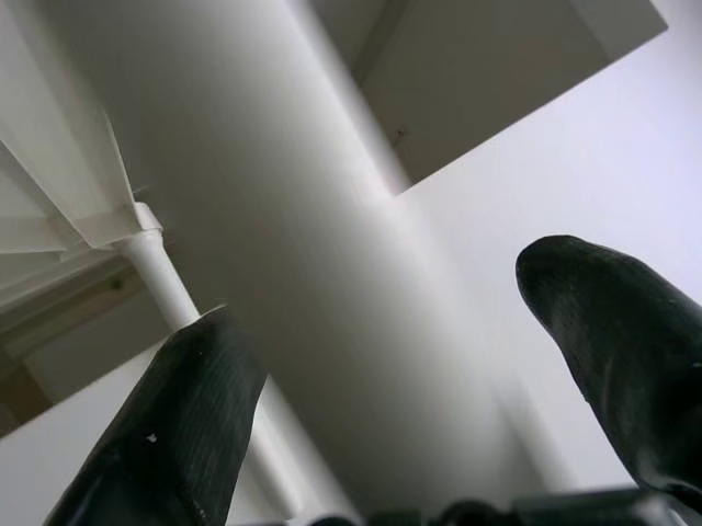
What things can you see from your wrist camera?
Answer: I can see my two black gripper fingers, a thick pale post, a thinner white rod, and some flat white surfaces.
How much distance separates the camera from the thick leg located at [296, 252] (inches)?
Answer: 2.6 in
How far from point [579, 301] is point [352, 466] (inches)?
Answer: 1.9 in
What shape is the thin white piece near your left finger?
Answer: Long, straight and rod-like.
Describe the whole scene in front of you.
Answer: A thick, blurry, pale post runs diagonally through the middle of the view, between my two dark gripper fingers. A thinner white rod and some pale panels are on the left, and a broad white surface is on the right. Darker, shadowy areas show at the top and at the left edge.
